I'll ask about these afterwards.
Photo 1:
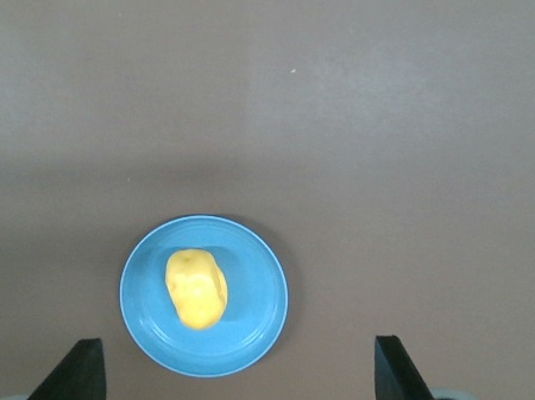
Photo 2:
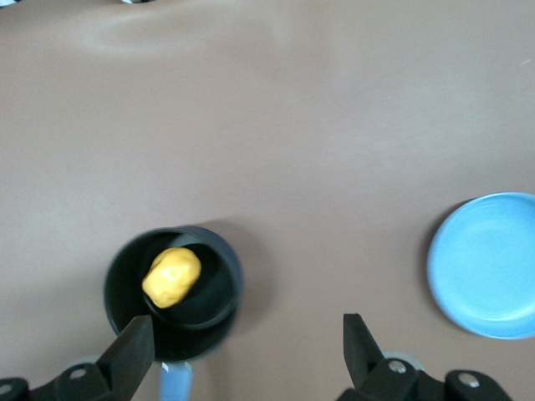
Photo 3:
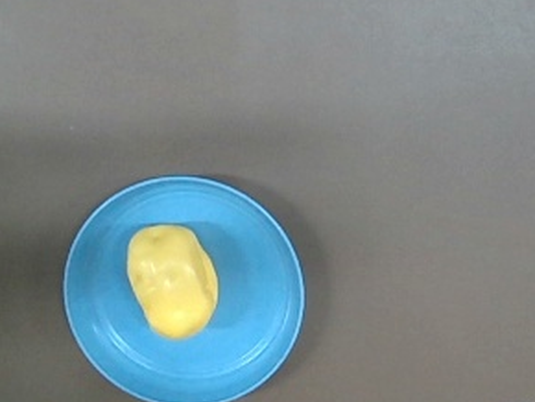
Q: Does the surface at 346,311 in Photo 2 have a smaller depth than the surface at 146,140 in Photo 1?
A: Yes.
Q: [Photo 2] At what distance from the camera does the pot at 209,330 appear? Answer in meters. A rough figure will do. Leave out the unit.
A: 0.45
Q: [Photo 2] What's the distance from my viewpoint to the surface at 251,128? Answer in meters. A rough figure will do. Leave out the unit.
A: 0.47
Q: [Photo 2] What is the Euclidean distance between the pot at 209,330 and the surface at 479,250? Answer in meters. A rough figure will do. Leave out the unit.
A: 0.39
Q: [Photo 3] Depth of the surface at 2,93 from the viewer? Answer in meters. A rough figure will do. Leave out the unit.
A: 0.60
